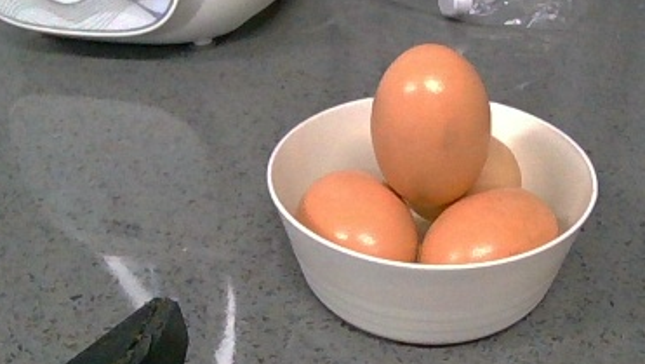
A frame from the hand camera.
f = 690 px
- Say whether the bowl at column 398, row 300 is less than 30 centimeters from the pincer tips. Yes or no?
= Yes.
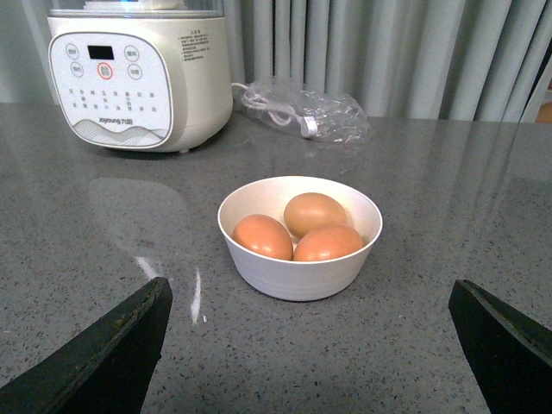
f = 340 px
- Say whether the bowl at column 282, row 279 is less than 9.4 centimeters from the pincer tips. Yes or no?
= No.
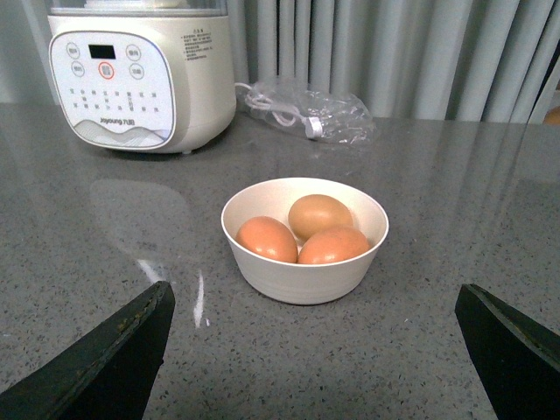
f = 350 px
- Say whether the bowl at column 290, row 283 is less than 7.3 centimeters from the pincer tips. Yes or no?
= No.
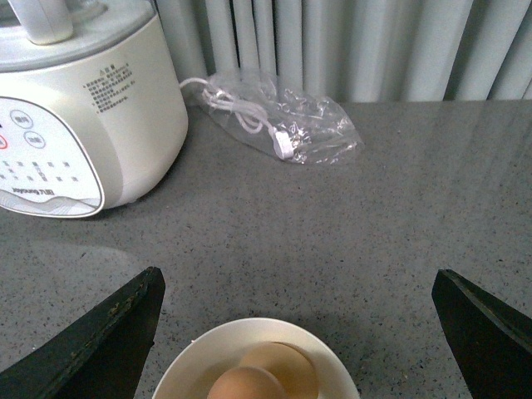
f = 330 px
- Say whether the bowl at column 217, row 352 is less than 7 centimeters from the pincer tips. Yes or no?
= No.
